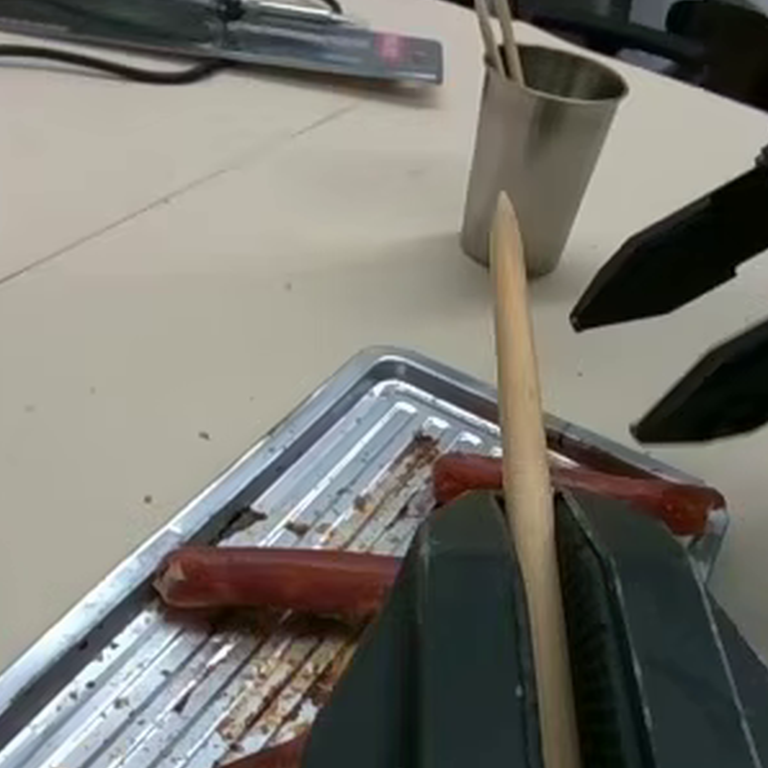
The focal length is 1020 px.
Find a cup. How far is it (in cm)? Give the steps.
Location: (539, 143)
Endpoints: (474, 145), (591, 175)
Size in the image = sqrt((591 - 474)^2 + (175 - 145)^2) = 121 px
Physical size: about 5.2 cm
Depth = focal length * physical size / size in the image = 1020 * 5.2 / 121 = 43.8 cm
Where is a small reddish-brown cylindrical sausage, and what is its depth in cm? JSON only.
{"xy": [202, 576], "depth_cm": 26.2}
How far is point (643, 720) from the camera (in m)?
0.06
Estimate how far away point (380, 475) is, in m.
0.33
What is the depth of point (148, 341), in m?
0.37
